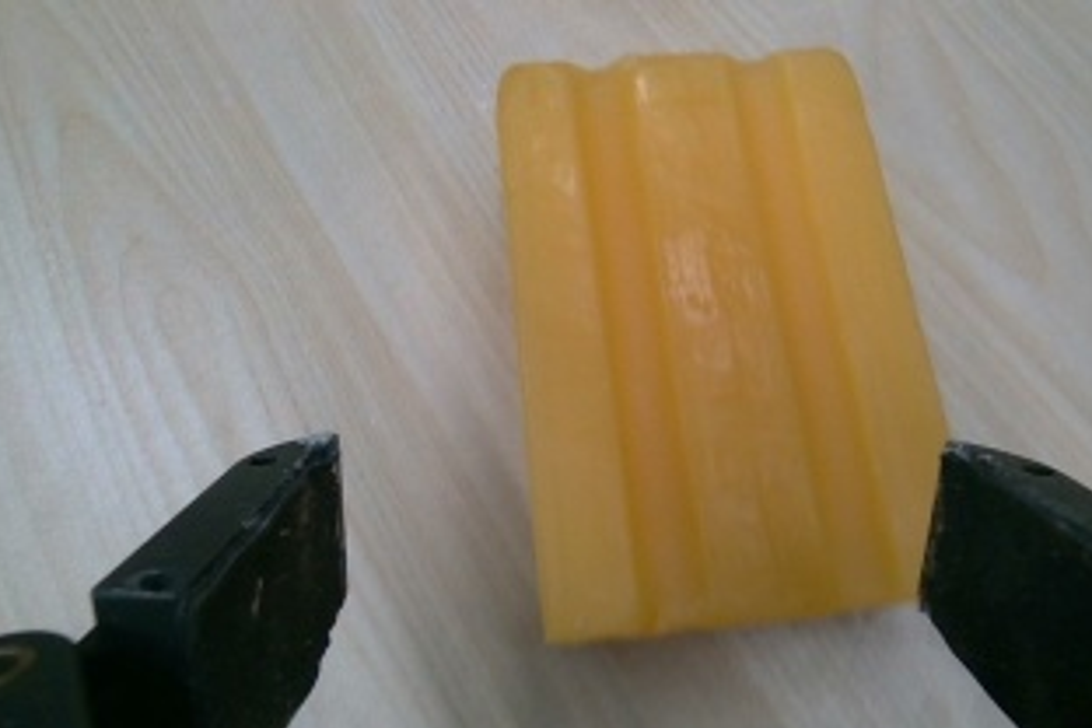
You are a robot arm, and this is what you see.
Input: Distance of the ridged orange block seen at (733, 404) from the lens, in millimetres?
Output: Roughly 129 mm.
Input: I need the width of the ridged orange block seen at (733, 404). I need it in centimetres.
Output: About 7.0 cm across.
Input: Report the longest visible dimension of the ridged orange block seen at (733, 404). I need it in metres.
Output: About 0.105 m.
